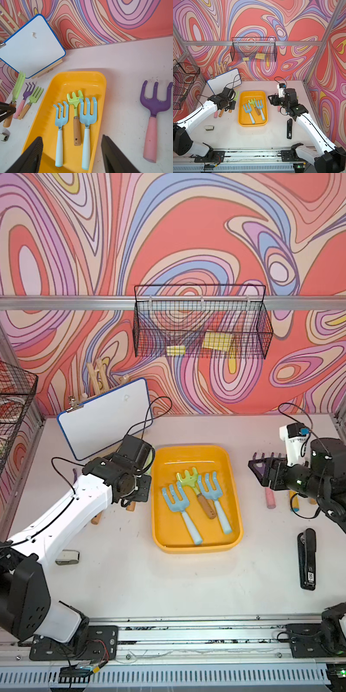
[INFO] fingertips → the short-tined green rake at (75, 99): 0.312m
